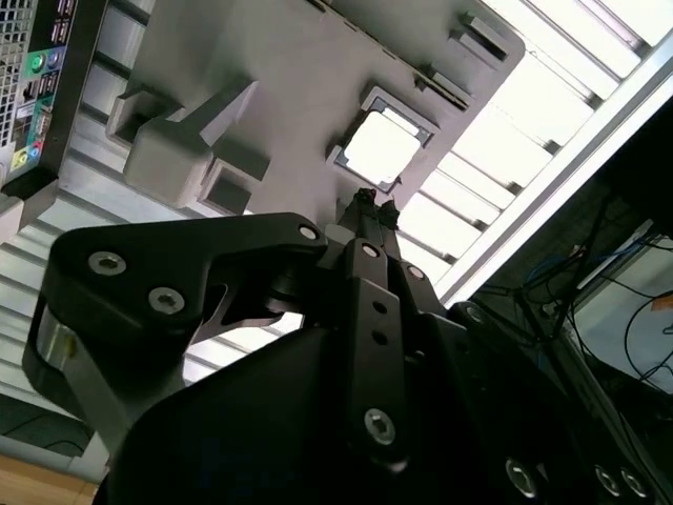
[INFO] nearest pick (the cpu at (381, 147), the spot at pixel (82, 255)): the spot at pixel (82, 255)
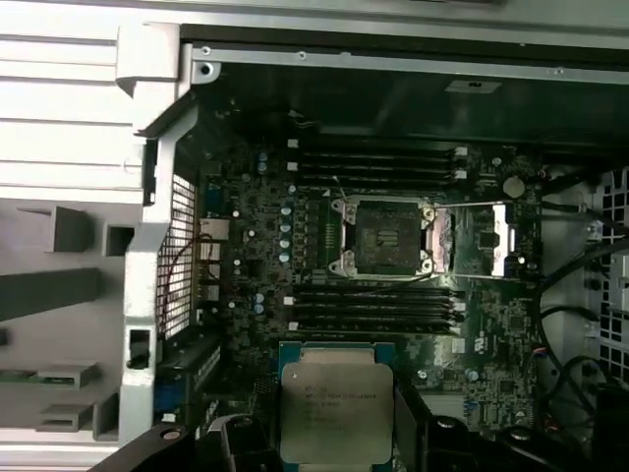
[INFO] nearest pick (the spot at pixel (540, 369), the cpu at (335, 410)): the cpu at (335, 410)
